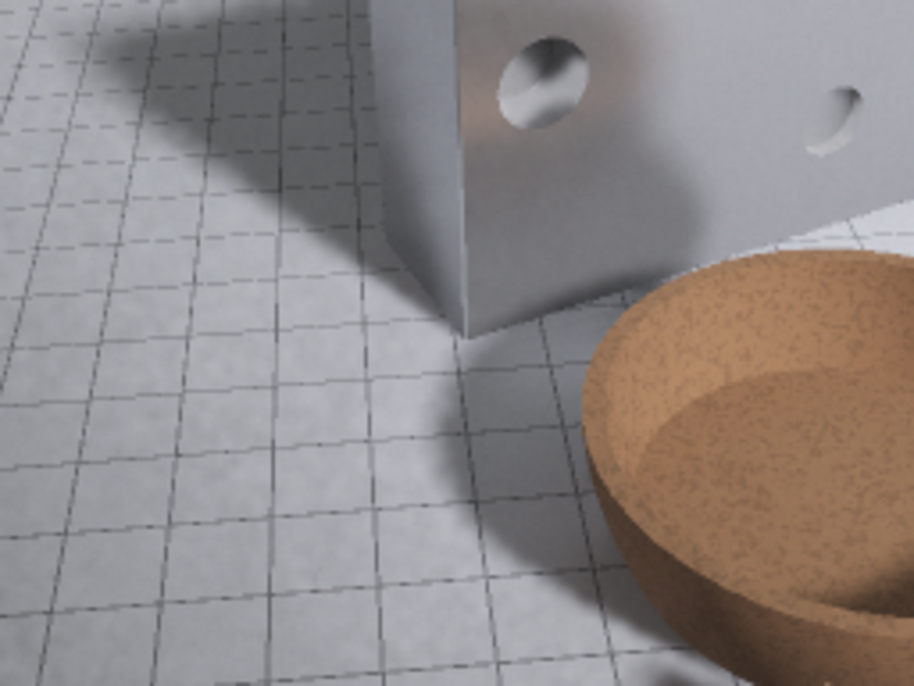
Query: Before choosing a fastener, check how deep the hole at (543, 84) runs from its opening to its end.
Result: 0.012 m
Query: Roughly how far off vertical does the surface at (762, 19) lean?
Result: 0 deg
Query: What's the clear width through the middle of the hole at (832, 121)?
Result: 0.014 m
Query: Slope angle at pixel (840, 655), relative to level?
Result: 80 deg
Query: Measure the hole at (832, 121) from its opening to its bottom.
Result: 0.003 m
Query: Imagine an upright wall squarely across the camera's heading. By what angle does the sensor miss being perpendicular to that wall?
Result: 52 deg
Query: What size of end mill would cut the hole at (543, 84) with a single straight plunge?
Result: 0.016 m
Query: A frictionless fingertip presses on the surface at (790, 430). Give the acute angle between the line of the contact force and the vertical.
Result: 0 deg
